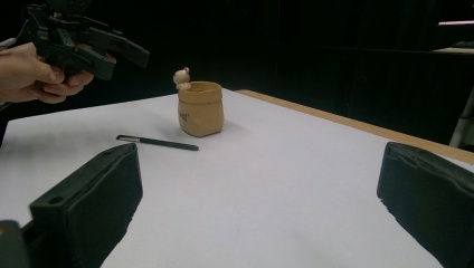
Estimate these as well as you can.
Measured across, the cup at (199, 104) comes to 74 millimeters.
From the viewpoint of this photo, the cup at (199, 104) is 379 millimeters away.
